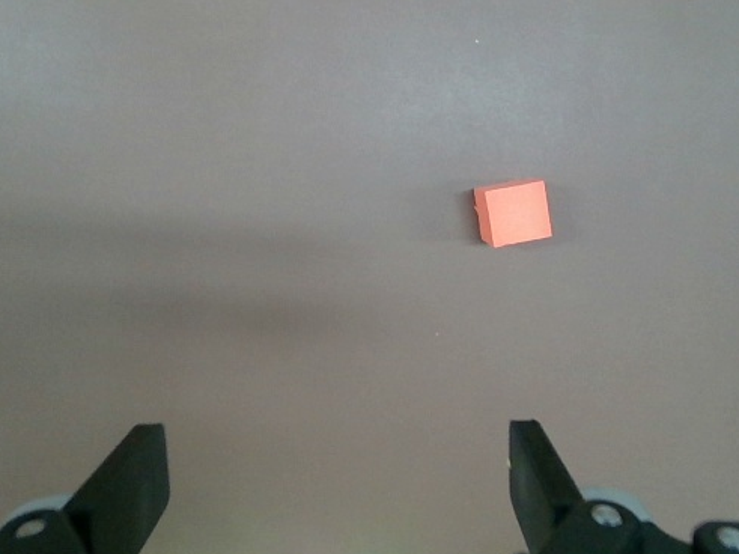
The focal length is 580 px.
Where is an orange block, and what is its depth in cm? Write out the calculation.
Pixel: (513, 208)
Endpoints: (479, 218), (547, 206)
Size in the image = √((547 - 479)² + (218 - 206)²) = 69 px
True size ≈ 7.0 cm
Depth = focal length · true size / size in the image = 580 · 7.0 / 69 = 58.8 cm
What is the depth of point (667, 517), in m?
0.699
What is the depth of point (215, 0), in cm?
61.9
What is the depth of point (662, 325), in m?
0.671
